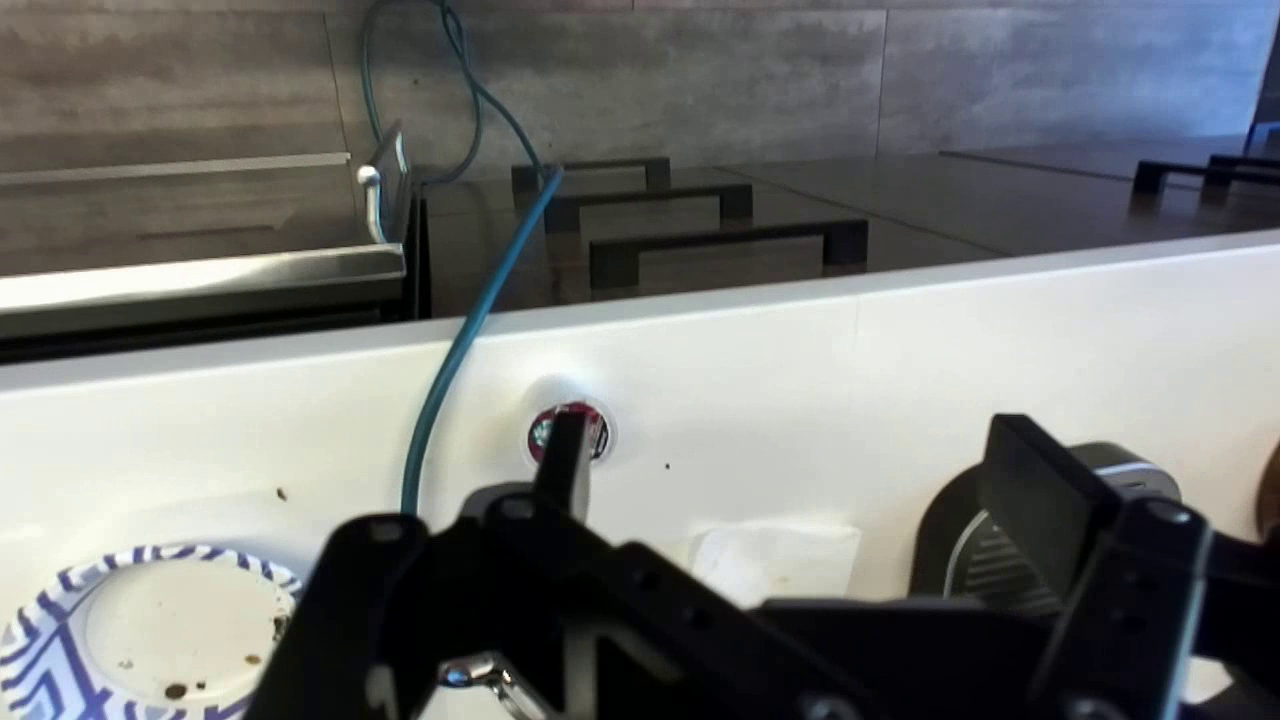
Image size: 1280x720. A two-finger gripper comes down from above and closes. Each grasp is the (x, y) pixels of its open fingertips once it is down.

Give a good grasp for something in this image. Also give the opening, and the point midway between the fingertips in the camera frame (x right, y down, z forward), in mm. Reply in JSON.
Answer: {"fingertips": [[400, 396], [454, 412]], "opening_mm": 30, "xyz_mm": [-116, 22, 393]}

